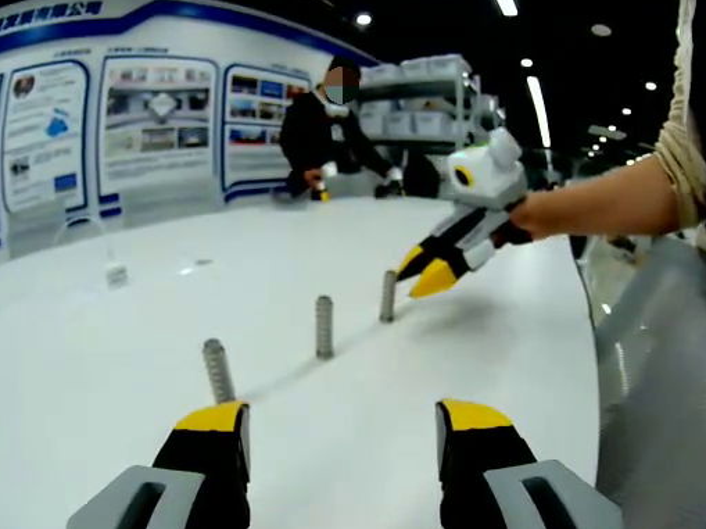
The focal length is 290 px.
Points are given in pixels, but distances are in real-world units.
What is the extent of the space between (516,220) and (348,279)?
0.824ft

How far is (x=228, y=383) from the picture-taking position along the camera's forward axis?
176mm

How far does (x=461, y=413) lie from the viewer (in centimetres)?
9.1

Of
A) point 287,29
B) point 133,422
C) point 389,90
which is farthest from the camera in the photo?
point 389,90

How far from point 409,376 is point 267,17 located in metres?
3.008

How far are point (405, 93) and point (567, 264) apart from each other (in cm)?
273.1

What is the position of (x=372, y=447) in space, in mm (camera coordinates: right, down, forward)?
(14, 117, 163)

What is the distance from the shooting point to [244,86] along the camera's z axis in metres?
2.029

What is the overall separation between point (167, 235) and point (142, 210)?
29.5 centimetres

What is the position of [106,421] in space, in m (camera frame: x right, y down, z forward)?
(-0.182, 0.118, 0.138)

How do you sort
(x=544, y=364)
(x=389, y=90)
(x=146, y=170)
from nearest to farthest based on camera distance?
(x=544, y=364)
(x=146, y=170)
(x=389, y=90)

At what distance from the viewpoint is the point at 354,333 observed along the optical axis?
0.972 ft

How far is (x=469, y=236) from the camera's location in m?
0.288

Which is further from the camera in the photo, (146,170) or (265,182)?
(265,182)

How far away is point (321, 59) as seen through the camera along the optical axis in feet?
8.329

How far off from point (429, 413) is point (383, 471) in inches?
2.45

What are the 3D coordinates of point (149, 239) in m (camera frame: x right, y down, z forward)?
(-0.543, -0.069, 0.650)

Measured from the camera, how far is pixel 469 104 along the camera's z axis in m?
2.626

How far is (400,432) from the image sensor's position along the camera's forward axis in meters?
0.176

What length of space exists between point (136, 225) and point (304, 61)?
2.467m

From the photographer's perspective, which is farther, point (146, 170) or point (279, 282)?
point (146, 170)

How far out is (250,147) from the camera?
88.95 inches

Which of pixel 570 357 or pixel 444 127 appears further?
pixel 444 127
